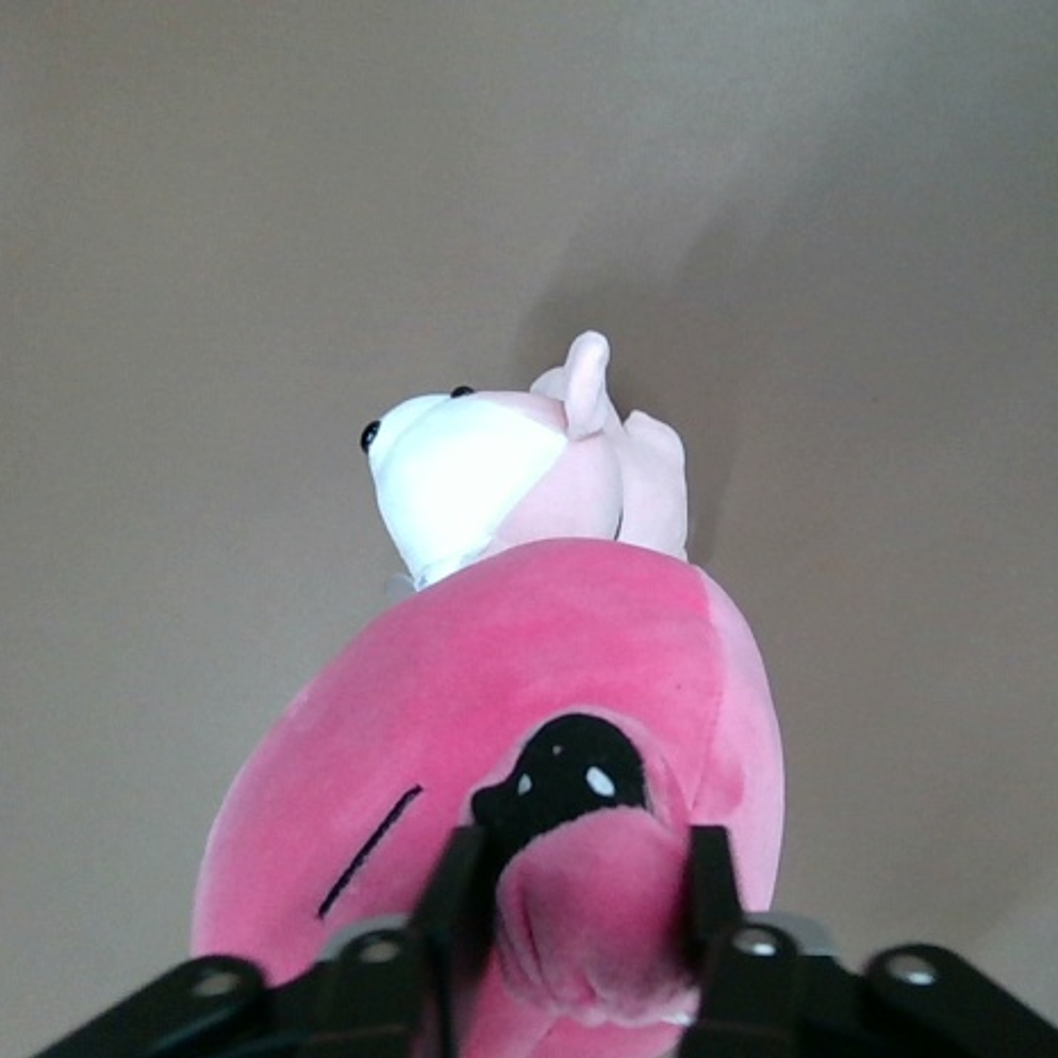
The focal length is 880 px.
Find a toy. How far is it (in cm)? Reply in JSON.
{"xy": [563, 695], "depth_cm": 16.3}
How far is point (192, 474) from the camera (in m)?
0.529
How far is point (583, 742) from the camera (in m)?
0.151
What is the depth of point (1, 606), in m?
0.560
